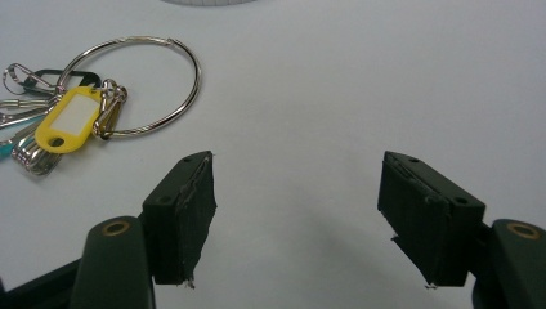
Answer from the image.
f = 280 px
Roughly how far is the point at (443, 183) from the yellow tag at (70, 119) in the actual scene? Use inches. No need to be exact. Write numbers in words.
Seven inches
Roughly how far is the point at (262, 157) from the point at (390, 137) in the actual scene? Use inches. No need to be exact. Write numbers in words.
Three inches
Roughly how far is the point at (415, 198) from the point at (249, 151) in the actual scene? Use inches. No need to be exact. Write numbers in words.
Four inches
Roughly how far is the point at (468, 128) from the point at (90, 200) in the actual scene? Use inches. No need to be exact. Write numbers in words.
Eight inches
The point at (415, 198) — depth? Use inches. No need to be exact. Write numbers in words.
Three inches
